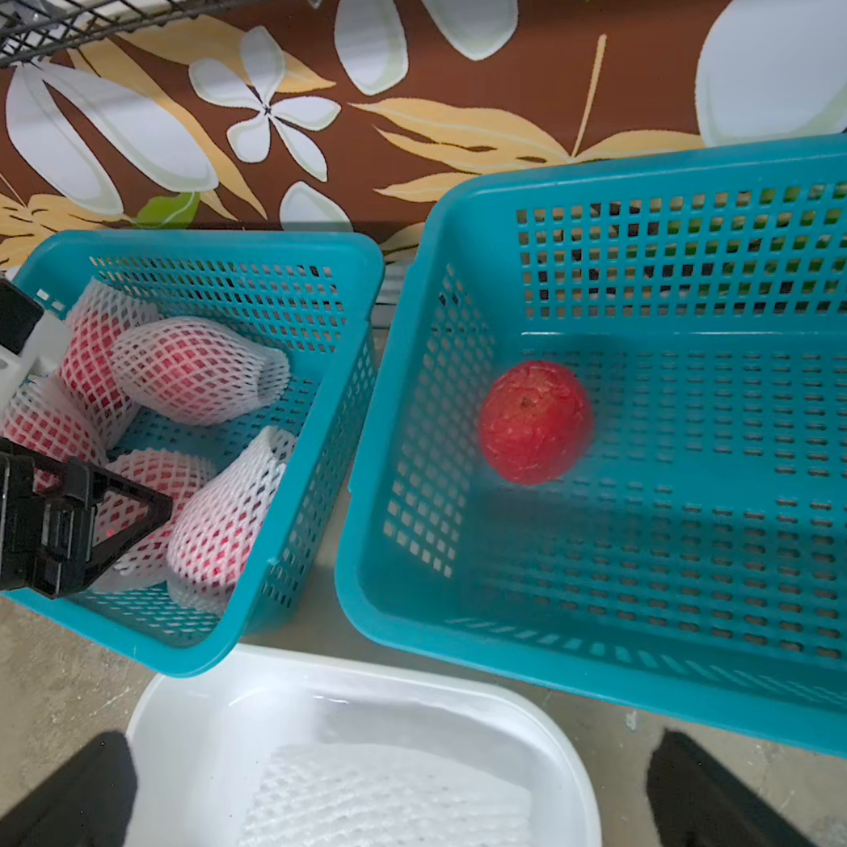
depth from camera for the teal basket at pixel column 845, row 545 Answer: roughly 28.2 cm
How far are you from the white tray at pixel column 209, row 726? Measure from the fingertips. Answer: roughly 29.3 cm
The teal basket at pixel column 845, row 545, relative to the gripper: left side or right side? Answer: right
